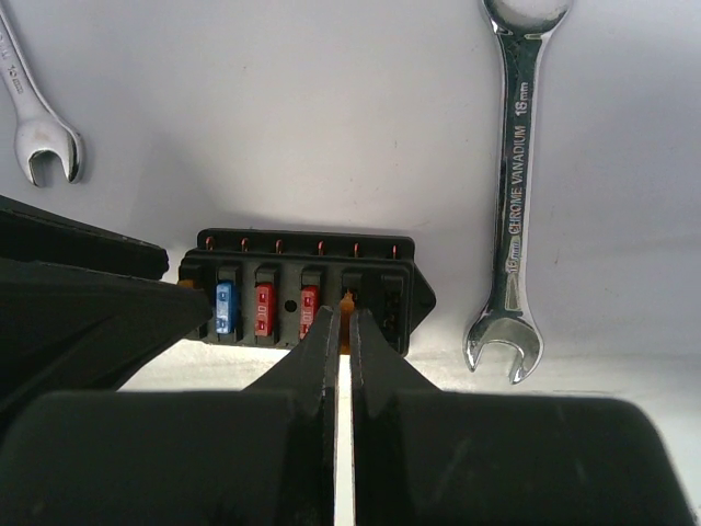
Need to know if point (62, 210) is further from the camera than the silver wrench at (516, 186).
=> Yes.
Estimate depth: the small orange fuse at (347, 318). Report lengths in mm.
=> 134mm.
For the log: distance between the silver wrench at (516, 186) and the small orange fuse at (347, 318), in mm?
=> 92mm.
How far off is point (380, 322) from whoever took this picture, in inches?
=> 6.5in.
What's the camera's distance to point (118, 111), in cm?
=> 18.9cm.
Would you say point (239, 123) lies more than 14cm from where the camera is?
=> Yes.
